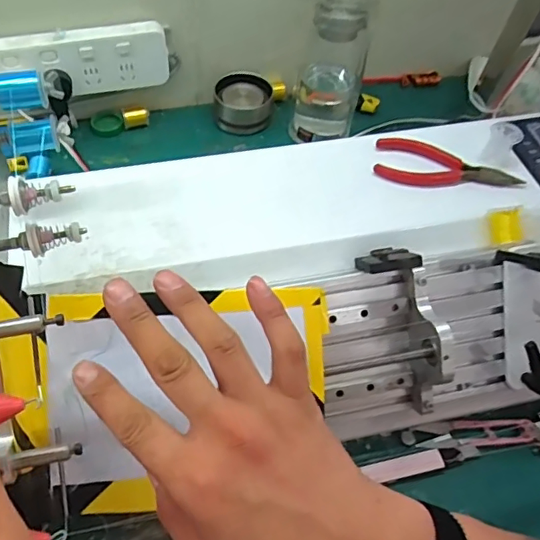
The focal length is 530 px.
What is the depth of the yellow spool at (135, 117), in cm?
68.3
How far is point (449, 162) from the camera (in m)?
0.457
